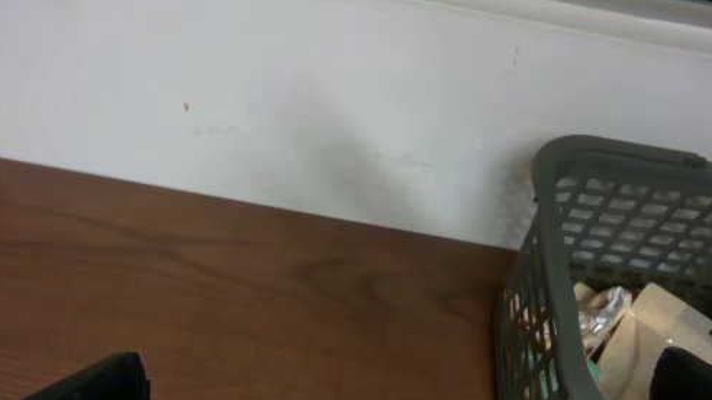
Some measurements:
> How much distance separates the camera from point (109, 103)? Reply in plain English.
I'd say 61.0 cm.
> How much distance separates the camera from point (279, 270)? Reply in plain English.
I'd say 65.0 cm.
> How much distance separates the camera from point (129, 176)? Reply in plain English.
I'd say 71.6 cm.
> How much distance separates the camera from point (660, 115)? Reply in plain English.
I'd say 48.8 cm.
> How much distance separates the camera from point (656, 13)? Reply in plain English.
I'd say 43.3 cm.
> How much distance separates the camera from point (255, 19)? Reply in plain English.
I'd say 48.6 cm.
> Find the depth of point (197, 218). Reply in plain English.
Maybe 69.4 cm.
